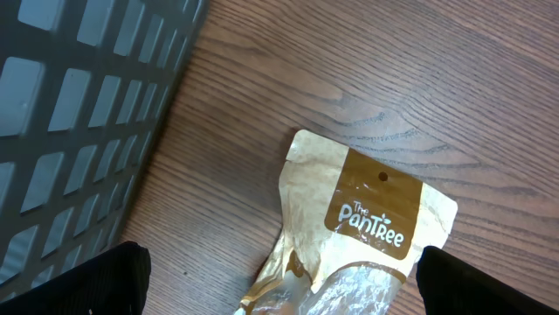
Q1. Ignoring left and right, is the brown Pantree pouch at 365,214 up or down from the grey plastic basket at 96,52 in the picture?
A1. down

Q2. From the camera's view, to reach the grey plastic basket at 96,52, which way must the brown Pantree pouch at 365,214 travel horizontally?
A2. left

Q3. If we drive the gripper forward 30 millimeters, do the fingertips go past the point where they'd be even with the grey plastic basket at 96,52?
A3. Nope.

